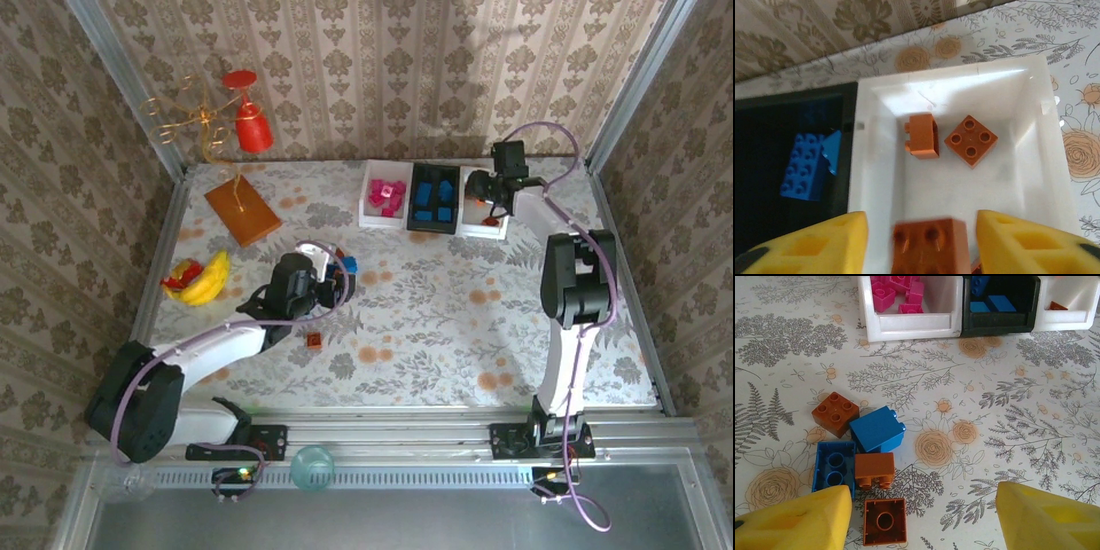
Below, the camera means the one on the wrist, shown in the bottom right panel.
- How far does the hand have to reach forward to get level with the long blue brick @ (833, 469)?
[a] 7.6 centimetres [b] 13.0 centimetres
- a
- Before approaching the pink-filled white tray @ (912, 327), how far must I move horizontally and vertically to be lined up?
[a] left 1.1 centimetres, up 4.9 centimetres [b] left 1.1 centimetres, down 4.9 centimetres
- a
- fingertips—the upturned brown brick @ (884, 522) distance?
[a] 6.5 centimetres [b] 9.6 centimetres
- b
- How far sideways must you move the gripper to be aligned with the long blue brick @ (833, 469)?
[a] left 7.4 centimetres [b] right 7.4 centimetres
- a
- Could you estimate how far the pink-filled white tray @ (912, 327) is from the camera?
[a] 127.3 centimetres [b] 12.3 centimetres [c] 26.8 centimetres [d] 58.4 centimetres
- c
